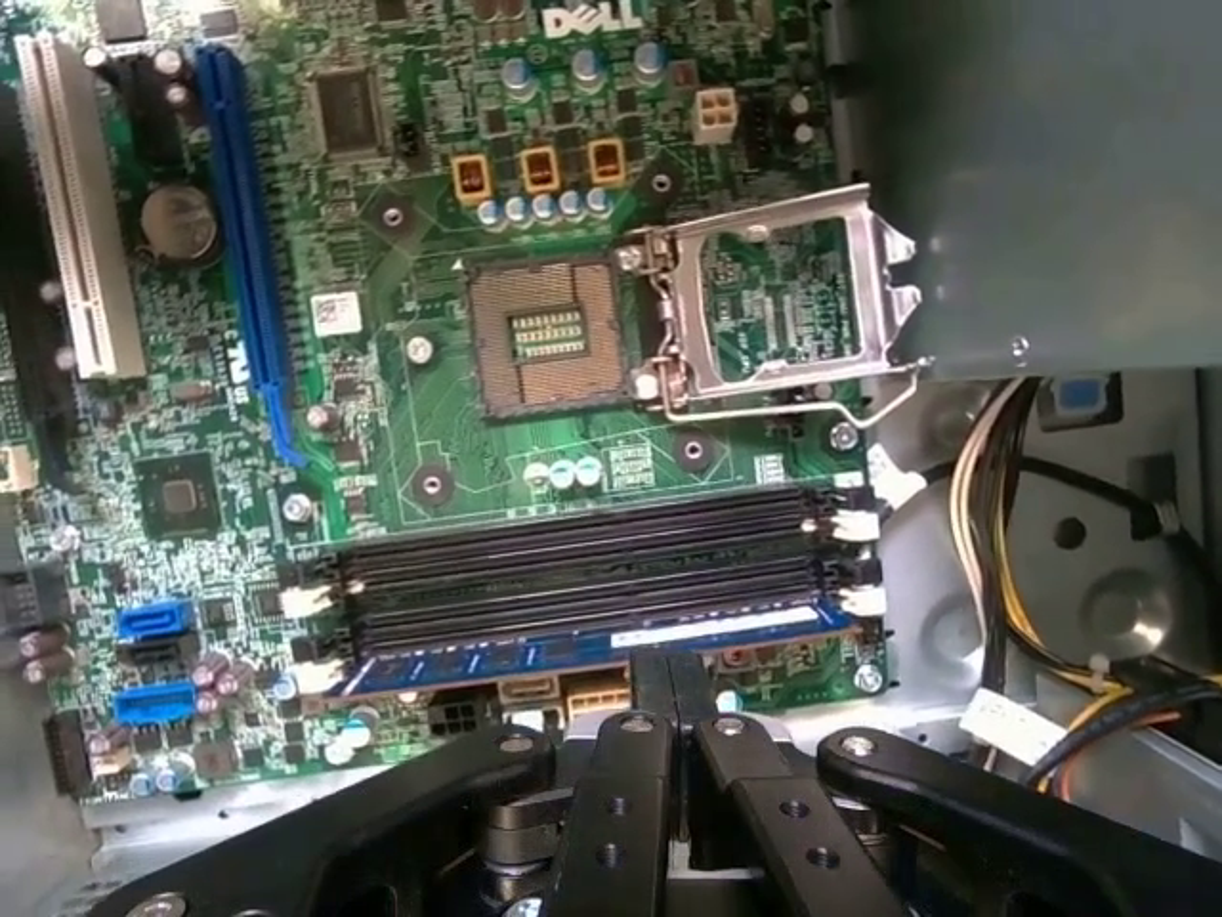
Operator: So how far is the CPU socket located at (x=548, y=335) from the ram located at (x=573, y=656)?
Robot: My estimate is 8.7cm.
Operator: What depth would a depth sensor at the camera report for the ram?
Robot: It's about 19.6cm away.
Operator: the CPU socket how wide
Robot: Something like 4.0cm.
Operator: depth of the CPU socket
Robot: The camera is 21.1cm from the CPU socket.
